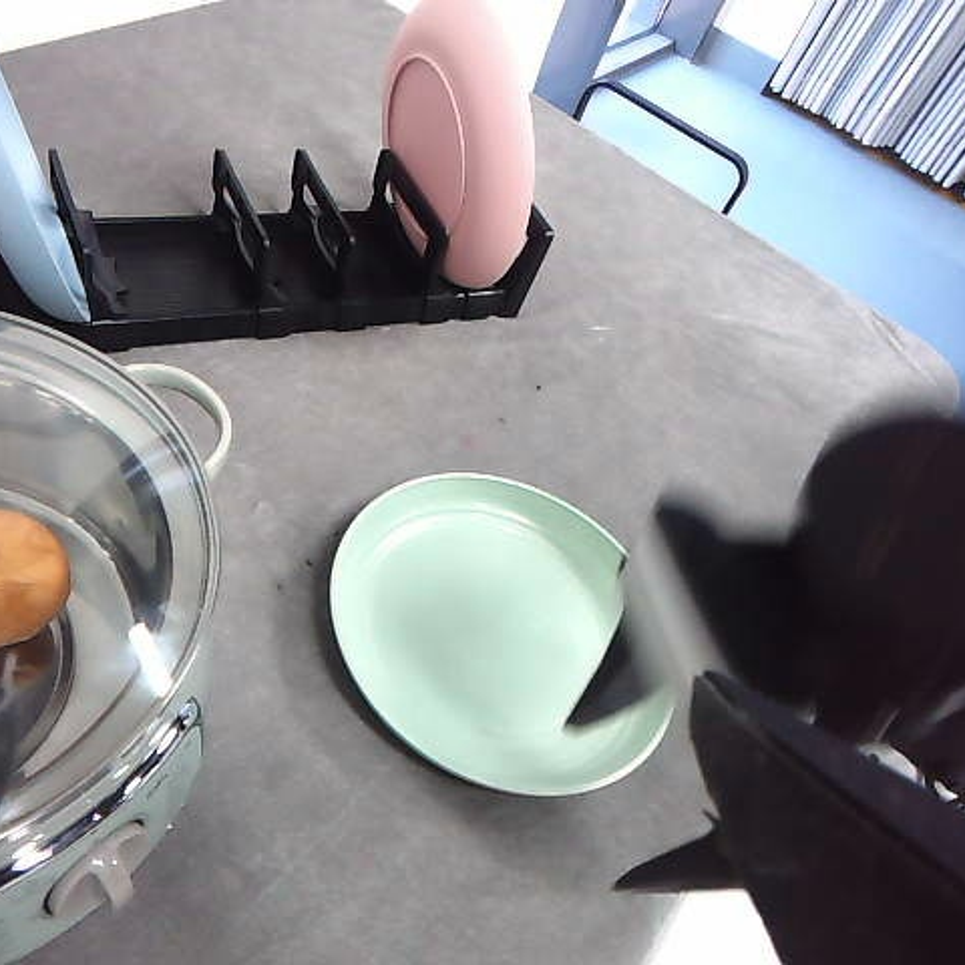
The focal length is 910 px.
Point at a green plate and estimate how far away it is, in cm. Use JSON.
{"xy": [477, 598], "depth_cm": 54.0}
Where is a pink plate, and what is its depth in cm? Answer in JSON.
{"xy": [455, 119], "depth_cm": 58.7}
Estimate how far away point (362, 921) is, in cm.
41.0
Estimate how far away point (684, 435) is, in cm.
68.2
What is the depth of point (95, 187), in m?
0.71
